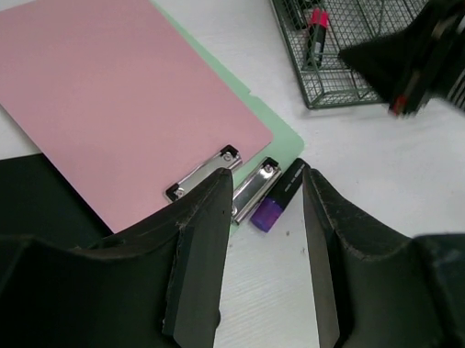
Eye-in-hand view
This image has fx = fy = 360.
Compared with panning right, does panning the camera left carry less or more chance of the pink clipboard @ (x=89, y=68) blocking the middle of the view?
more
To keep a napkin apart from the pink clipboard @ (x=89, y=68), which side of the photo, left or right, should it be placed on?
right
